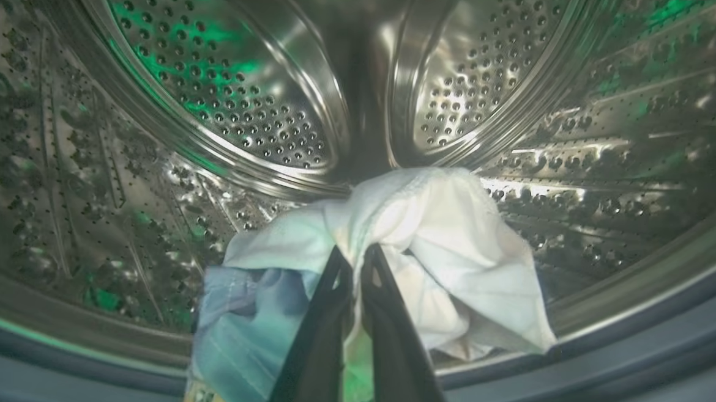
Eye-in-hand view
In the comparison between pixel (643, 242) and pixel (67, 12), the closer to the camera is pixel (643, 242).
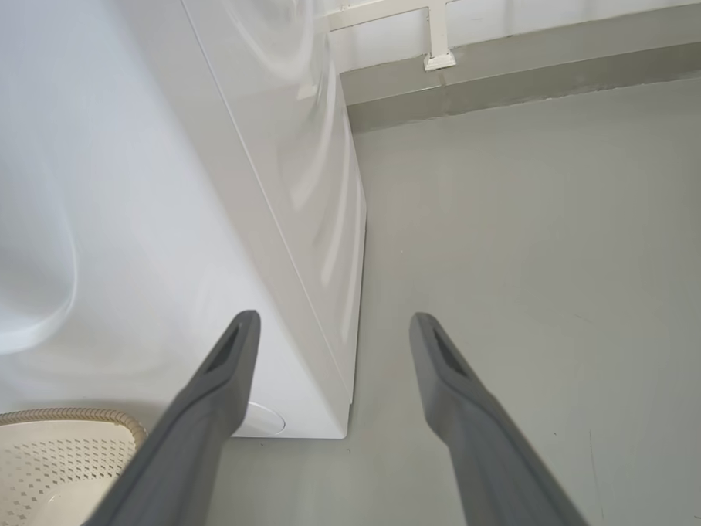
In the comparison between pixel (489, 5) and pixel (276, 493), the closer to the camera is pixel (276, 493).
